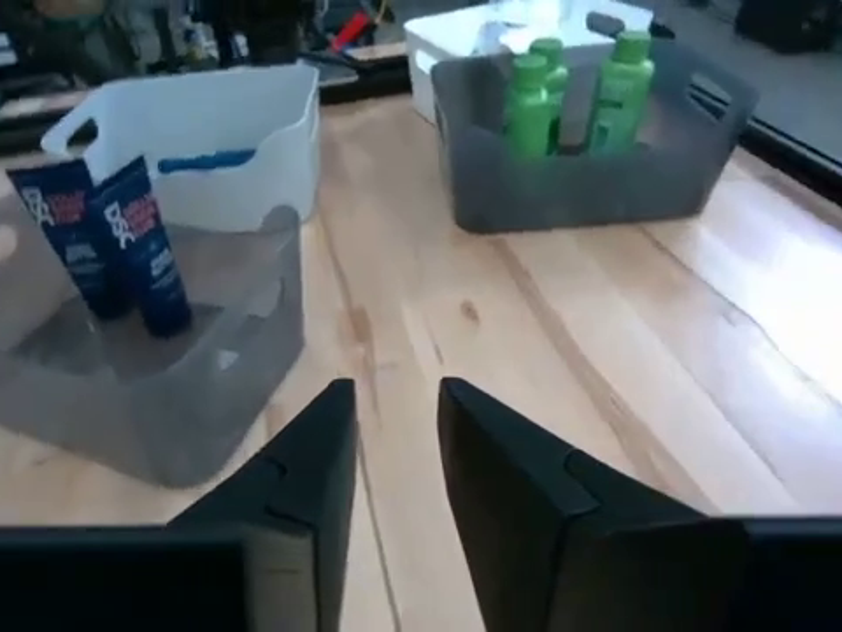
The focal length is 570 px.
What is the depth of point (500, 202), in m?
0.386
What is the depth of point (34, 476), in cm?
28.4
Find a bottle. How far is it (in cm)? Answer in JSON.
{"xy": [627, 71], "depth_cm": 40.1}
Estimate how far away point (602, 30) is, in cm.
55.6
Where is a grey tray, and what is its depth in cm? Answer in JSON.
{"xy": [132, 397], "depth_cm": 21.4}
